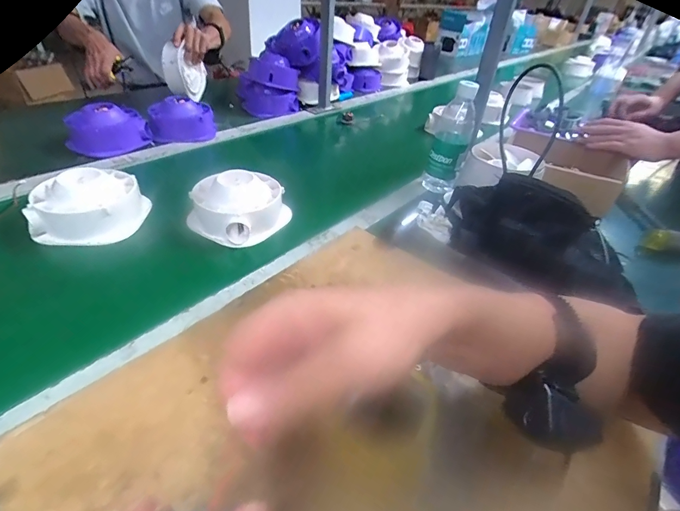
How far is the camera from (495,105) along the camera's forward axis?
1.012 m

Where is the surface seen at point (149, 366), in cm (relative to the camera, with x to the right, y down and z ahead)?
(-17.4, 10.2, 33.2)

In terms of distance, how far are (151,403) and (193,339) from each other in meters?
0.071

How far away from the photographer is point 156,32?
1251mm

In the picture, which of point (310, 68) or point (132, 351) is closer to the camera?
point (132, 351)

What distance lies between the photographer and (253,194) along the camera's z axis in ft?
1.759

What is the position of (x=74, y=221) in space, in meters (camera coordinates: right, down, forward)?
(-0.353, -0.045, 0.484)

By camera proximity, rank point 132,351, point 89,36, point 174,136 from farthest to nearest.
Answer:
point 89,36 > point 174,136 > point 132,351

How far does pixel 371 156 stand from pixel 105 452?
93.4 centimetres

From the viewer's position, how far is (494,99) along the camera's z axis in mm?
1008

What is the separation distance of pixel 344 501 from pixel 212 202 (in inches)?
15.61

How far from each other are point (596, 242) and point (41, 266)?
0.772m

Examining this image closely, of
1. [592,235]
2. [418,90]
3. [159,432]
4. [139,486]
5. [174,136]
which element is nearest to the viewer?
[139,486]

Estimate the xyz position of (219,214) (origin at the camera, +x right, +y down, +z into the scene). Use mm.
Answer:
(-166, -56, 502)

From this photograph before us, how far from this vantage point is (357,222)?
1.899ft

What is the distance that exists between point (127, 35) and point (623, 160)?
58.54 inches

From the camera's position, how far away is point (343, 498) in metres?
0.258

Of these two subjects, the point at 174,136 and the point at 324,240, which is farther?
the point at 174,136

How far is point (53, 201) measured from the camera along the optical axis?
0.484m

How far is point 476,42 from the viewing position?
1.861m

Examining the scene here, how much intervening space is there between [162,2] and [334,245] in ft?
4.027

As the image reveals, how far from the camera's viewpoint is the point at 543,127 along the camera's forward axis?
2.907 feet

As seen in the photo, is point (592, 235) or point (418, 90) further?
point (418, 90)
